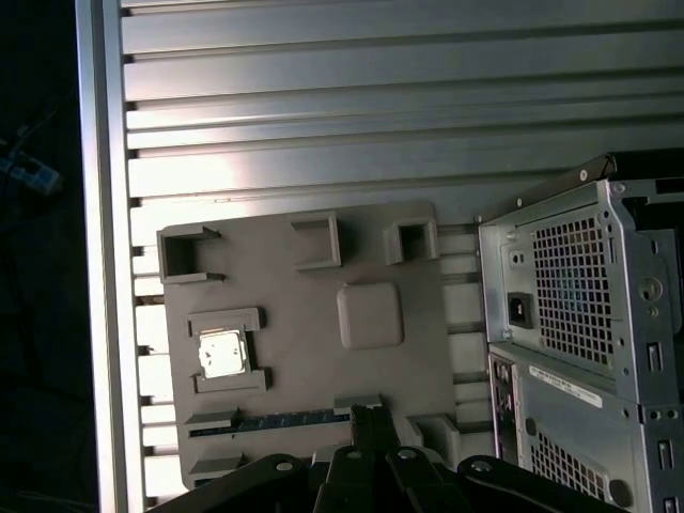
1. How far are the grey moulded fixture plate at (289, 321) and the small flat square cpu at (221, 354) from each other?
Approx. 5.6 centimetres.
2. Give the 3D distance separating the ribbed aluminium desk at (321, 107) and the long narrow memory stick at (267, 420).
Approx. 25.2 centimetres.
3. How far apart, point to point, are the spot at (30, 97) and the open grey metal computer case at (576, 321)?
Approx. 145.0 centimetres.
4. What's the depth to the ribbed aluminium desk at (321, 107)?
Approx. 34.6 centimetres.
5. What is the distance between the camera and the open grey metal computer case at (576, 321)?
Approx. 23.0 centimetres.
